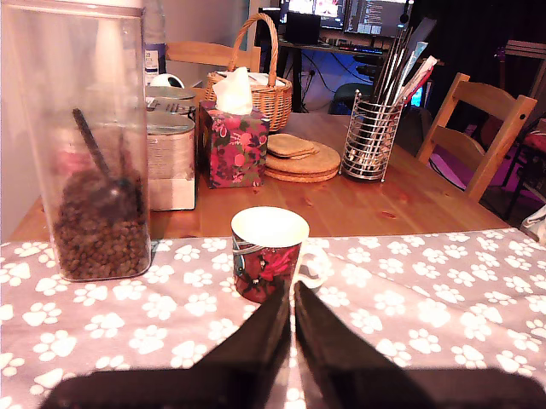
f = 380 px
1. What distance separates the spot at (186,331) from the camera?
36.3 cm.
2. What's the distance to the scoop at (87,135) from the camera position?
32.2 cm.
3. Work out how far the spot at (241,164) is from the spot at (412,89).
32.6 cm.
4. For the cup at (265,255) and the floral tissue box at (233,150), which is farther from the camera?
The floral tissue box.
5. What distance separates the wicker basket at (258,89) from the camera?
80.7 cm.
